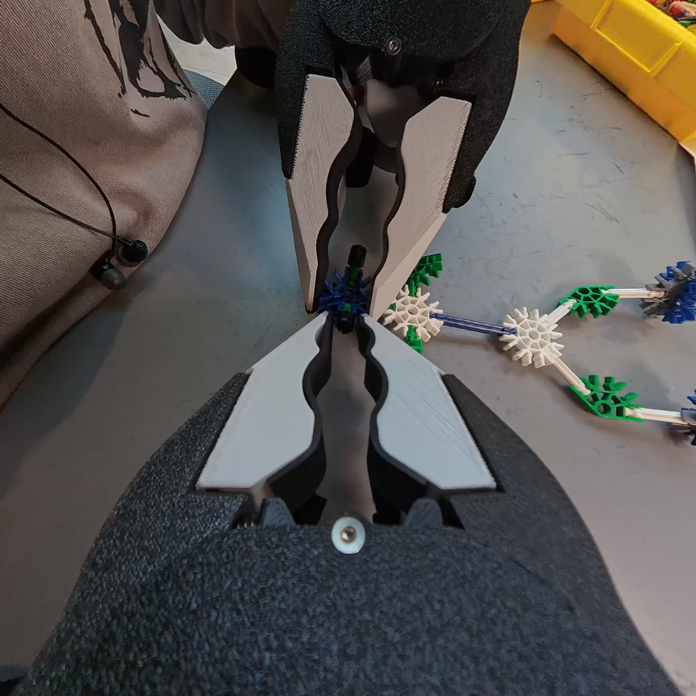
In this image, the depth of the yellow bin at (x=621, y=56) is roughly 0.26 metres.
The range from the camera to the blue connector at (x=340, y=295) is 0.17 metres.
The z-distance from the camera to the grey table at (x=527, y=188) is 0.23 metres.
Ranking the point at (x=178, y=30) and the blue rod at (x=467, y=324) by depth, the farther comes out as the point at (x=178, y=30).
The segment joining the grey table at (x=527, y=188) and the blue rod at (x=467, y=324) has a length of 0.15 metres.
